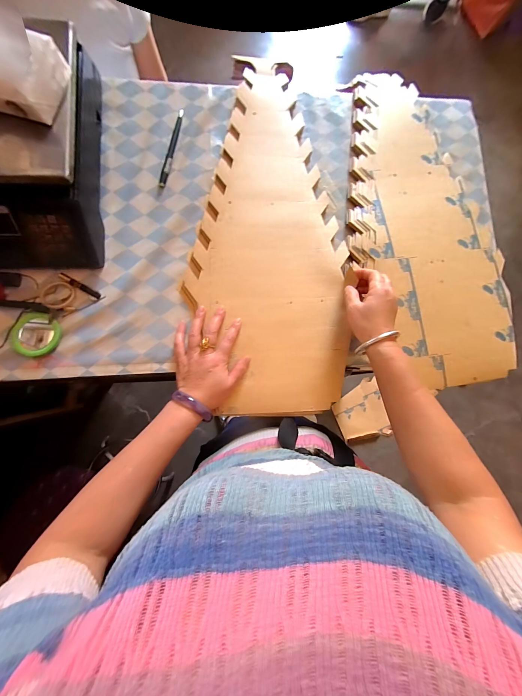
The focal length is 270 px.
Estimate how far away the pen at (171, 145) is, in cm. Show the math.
Edge pixels: (183, 110), (161, 188)
Real size parallel to the image plane ≈ 14.2 cm
Size in pixels = √((183 − 161)² + (188 − 110)²) = 81 px
Distance from the camera = focal length × real size / size in pixels = 270 × 14.2 / 81 = 47.3 cm
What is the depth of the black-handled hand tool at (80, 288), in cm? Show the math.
Edge pixels: (59, 273), (101, 298)
Real size parallel to the image plane ≈ 7.6 cm
Size in pixels = √((101 − 59)² + (298 − 273)²) = 49 px
Distance from the camera = focal length × real size / size in pixels = 270 × 7.6 / 49 = 41.9 cm
